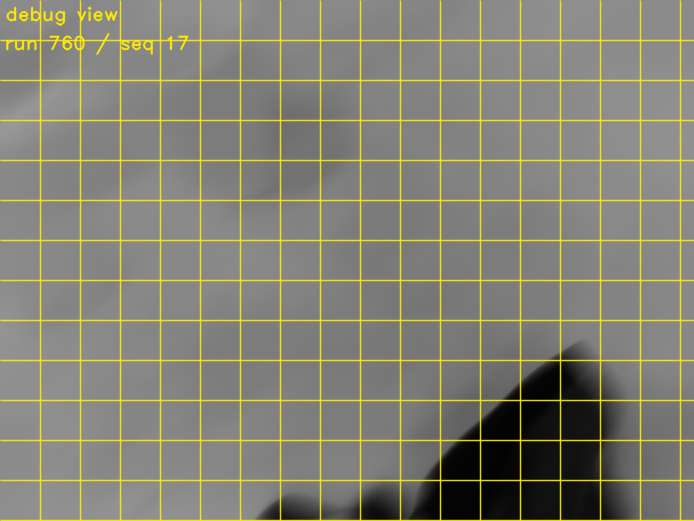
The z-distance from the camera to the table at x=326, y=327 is 0.273m.
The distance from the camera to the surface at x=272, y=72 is 0.359m.
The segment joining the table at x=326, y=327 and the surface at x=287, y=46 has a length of 0.178m.
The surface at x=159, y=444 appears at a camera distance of 0.258m.
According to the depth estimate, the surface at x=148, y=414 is 0.266m from the camera.
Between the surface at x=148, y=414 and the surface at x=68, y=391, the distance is 0.038m.
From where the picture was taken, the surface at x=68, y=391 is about 0.275m away.
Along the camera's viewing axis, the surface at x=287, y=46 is 0.369m out.
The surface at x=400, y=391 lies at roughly 0.255m from the camera.
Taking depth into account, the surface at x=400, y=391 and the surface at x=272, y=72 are 0.196m apart.
